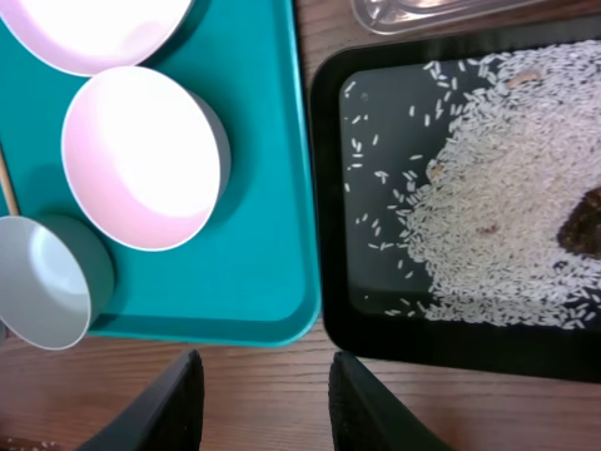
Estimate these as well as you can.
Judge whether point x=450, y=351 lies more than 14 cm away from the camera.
Yes
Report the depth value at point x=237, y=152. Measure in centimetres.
It's roughly 28.7 cm from the lens.
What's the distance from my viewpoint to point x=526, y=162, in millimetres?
It's roughly 245 mm from the lens.
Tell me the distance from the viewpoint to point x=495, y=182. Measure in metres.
About 0.252 m from the camera.
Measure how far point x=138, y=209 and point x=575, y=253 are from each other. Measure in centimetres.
It comes to 28.9 cm.
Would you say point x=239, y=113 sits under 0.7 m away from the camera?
Yes
